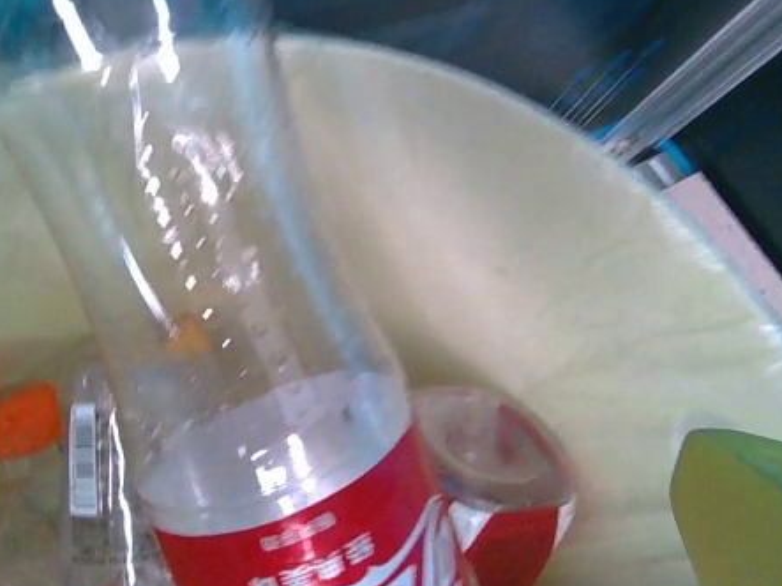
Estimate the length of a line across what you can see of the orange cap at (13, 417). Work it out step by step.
Physical size: about 2.1 cm
Edges: (10, 393), (18, 456)
Size in pixels = sqrt((18 - 10)^2 + (456 - 393)^2) = 64 px
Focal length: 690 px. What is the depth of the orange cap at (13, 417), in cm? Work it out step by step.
Distance from the camera = focal length * physical size / size in pixels = 690 * 2.1 / 64 = 22.6 cm
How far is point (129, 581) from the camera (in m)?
0.201
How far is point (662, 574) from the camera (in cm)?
22.1
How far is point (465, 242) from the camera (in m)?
0.242
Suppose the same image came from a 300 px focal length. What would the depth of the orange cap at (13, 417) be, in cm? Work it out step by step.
Distance from the camera = focal length * physical size / size in pixels = 300 * 2.1 / 64 = 9.8 cm
